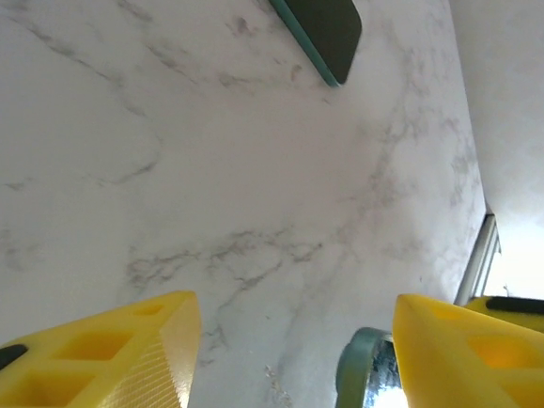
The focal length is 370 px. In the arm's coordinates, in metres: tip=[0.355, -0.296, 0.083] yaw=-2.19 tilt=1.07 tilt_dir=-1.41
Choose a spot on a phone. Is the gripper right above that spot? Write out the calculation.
Phone: pixel (315, 6)
Spot straight below the gripper: (148, 292)
Error right in the picture ≈ 0.089 m
Error up in the picture ≈ 0.166 m
Picture right, in the arm's axes = (cos(yaw), sin(yaw)) = (cos(-2.19), sin(-2.19)) = (-0.580, -0.814)
Picture up, in the arm's axes = (-sin(yaw), cos(yaw)) = (0.814, -0.580)
Move = error right * picture right + error up * picture up = 0.089 * (-0.580, -0.814) + 0.166 * (0.814, -0.580) = (0.084, -0.169) m
Goal = tip + move = (0.355, -0.296) + (0.084, -0.169) = (0.439, -0.465) m
Distance to move = sqrt(0.084^2 + (-0.169)^2) = 0.189 m
Lined up (within 0.02 m)? 0.189 >= 0.02, so no
